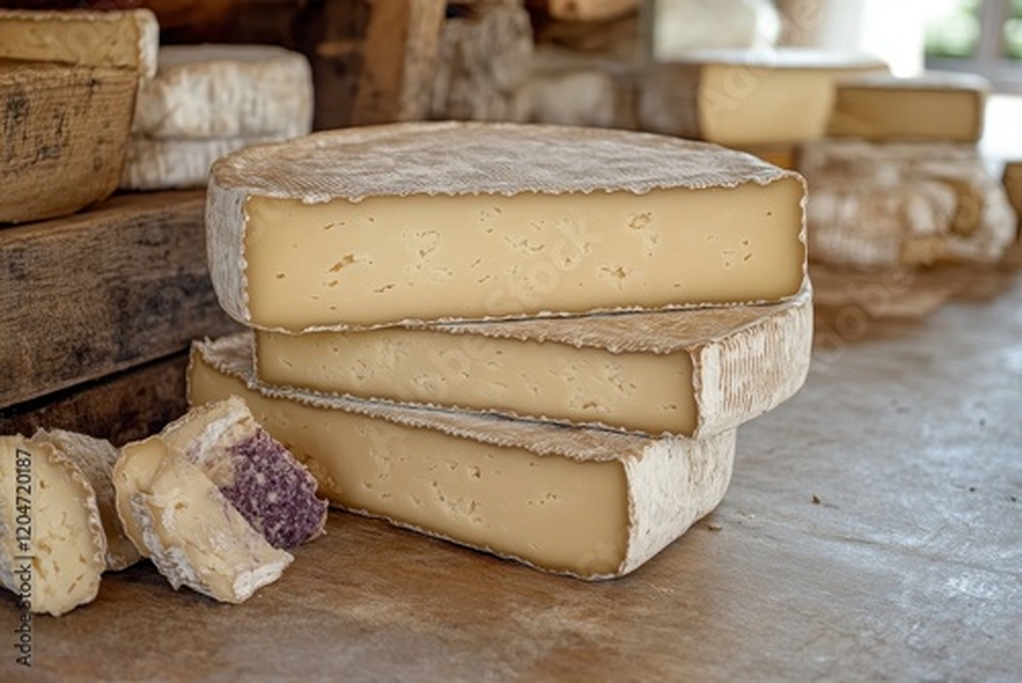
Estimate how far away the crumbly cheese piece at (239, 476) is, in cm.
69.6
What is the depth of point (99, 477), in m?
0.68
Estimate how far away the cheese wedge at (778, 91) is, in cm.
141.9
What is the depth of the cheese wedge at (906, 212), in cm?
140.4
